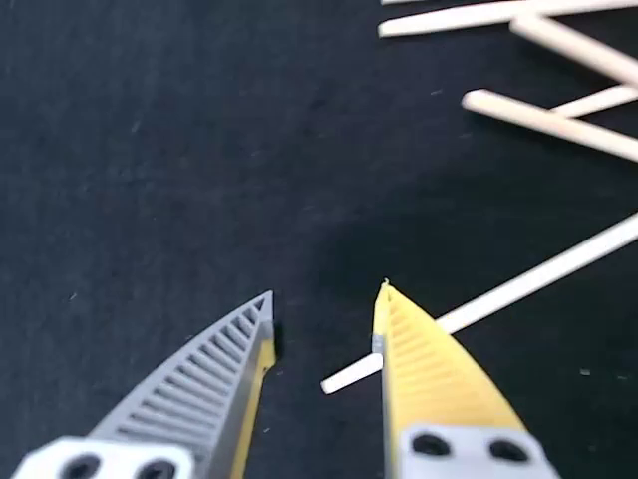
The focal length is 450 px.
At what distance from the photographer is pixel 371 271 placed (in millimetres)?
150

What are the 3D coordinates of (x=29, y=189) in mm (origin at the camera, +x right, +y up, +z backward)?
(-93, 15, -152)

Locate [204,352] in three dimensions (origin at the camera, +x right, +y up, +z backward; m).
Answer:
(-0.023, -0.026, -0.100)

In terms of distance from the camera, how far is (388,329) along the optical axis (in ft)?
0.351

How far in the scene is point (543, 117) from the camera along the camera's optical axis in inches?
5.72

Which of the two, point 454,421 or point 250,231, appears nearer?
point 454,421

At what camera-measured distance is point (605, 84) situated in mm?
144

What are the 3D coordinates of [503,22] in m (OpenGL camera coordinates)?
(0.062, 0.067, -0.144)

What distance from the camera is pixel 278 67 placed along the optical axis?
147mm

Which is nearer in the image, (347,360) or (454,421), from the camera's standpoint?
(454,421)

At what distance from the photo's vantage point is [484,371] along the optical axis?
0.497ft

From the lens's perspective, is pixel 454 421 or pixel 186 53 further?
pixel 186 53

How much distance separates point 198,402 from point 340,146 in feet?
0.303

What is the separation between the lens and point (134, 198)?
5.95 inches

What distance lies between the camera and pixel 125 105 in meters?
0.149

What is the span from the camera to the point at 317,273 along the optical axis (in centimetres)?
15.1

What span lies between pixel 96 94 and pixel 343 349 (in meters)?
0.117

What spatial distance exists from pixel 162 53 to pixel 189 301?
82mm

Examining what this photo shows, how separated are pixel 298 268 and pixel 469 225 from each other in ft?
0.189

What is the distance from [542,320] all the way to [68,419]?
0.163 meters
